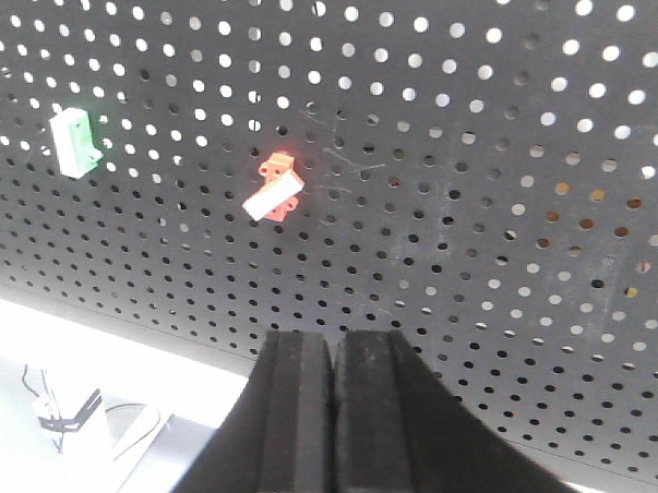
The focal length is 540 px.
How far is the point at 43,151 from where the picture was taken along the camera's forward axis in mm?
352

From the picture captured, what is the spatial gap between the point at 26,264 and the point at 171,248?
14.0 cm

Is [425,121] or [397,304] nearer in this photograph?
[425,121]

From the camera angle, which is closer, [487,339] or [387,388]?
[387,388]

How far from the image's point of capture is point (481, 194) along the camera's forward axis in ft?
0.891

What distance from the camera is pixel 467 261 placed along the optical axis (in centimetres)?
29.4

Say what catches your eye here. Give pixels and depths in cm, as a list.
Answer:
- red switch (276, 190): 29.4 cm

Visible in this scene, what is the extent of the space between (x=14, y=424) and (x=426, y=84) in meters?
1.394

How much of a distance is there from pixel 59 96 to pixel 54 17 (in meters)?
0.046

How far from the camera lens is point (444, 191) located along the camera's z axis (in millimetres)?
277

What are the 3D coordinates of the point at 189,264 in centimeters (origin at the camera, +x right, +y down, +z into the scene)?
(-9.5, 1.2, 37.1)

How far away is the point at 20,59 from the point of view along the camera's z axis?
1.043 ft

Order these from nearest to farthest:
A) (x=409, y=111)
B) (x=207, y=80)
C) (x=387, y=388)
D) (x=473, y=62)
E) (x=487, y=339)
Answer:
(x=387, y=388)
(x=473, y=62)
(x=409, y=111)
(x=207, y=80)
(x=487, y=339)

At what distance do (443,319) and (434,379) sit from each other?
0.235 m

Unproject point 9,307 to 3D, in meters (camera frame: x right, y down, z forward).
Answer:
(-0.261, 0.049, 0.450)

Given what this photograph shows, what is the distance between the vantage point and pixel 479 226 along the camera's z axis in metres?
0.285

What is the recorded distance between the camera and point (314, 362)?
0.098 m

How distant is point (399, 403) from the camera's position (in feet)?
0.275
